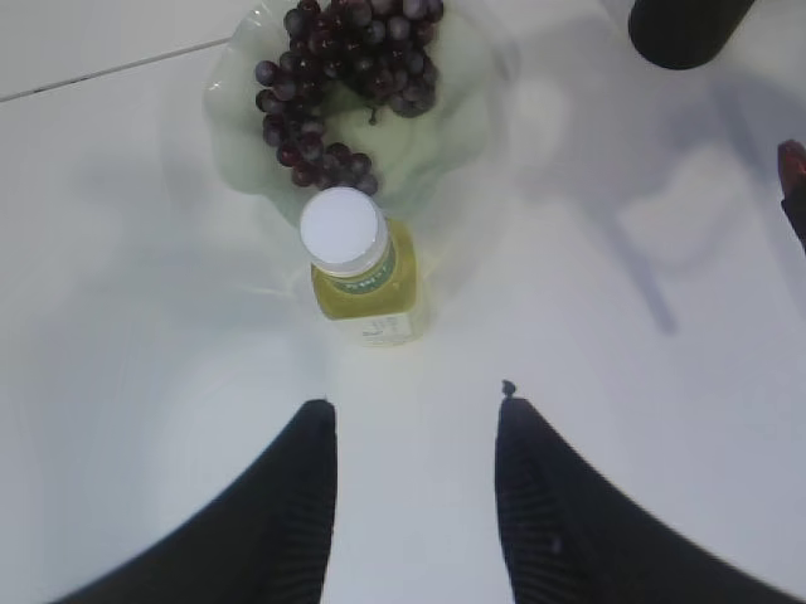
Q: Which ways, and how much each, should the gripper shift so its fingertips land on the dark grape near column 267, row 69? Reply in plain English.
A: 10.9 cm to the left, 5.3 cm up and 40.1 cm forward to reach the dark grape near column 267, row 69.
Q: Quick one: fingertip distance to the yellow bottle? Tell me briefly.
A: The yellow bottle is 21.2 cm away.
